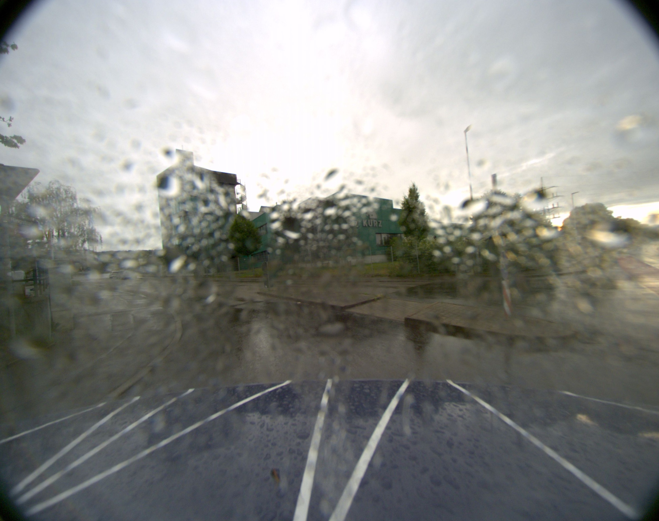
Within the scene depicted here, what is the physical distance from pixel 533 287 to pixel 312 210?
82.8 feet

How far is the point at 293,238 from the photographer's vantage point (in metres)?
22.7

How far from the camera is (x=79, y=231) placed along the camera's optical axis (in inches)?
1232

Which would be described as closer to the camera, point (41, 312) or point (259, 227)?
point (41, 312)

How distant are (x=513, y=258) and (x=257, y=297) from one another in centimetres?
1843

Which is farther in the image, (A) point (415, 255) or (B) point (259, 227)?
(B) point (259, 227)

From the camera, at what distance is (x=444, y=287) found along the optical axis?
55.9ft

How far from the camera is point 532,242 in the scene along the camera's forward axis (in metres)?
19.6

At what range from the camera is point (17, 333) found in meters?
4.03

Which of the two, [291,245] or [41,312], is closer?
[41,312]

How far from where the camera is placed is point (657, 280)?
1126 cm

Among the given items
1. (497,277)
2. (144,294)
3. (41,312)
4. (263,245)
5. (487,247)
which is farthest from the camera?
(263,245)

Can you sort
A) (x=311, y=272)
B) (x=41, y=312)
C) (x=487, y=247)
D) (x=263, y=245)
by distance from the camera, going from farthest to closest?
(x=263, y=245)
(x=311, y=272)
(x=487, y=247)
(x=41, y=312)

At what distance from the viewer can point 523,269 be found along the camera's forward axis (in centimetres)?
1850

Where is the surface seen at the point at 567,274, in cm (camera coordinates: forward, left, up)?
(1460, -1492, -72)

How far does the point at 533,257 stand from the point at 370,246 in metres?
13.9

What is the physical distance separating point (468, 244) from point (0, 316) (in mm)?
20375

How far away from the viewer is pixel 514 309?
4599 mm

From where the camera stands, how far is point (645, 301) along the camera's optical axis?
714 centimetres

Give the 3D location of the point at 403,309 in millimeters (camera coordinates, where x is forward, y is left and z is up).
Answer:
(7222, -2277, -1445)

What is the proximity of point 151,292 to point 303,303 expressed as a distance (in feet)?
43.5

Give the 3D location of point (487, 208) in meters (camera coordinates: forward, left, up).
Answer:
(21.80, -14.78, 5.08)

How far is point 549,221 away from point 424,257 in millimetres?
28421
